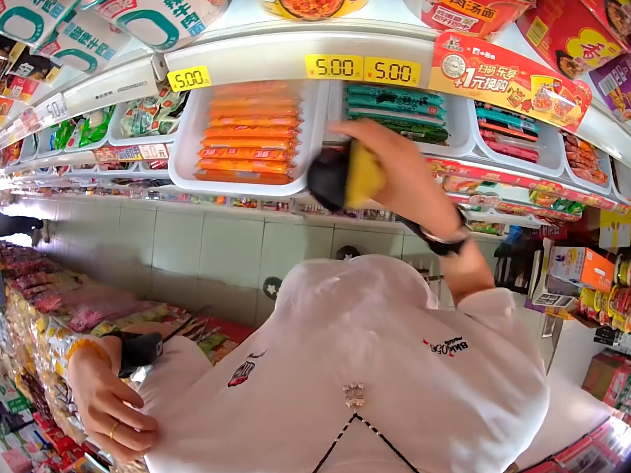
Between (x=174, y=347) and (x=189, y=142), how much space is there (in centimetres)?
33.6

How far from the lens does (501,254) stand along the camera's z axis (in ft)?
4.420

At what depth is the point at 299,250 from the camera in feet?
4.907

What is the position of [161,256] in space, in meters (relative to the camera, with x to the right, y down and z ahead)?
(-1.027, 0.142, 1.536)

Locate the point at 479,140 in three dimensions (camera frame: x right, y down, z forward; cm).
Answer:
(26.8, -15.2, 34.3)

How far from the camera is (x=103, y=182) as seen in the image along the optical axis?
96.0 cm

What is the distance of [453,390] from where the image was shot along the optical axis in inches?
6.94

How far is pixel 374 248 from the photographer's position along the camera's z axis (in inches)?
57.06

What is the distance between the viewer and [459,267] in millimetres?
311

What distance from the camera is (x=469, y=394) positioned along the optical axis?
0.549 ft

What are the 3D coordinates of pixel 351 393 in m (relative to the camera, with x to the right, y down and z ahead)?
(0.033, 0.139, 0.200)

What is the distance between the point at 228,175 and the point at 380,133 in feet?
0.863

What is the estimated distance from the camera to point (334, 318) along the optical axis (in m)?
0.318

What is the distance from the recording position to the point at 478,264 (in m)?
0.310

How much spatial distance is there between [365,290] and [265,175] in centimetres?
23.4
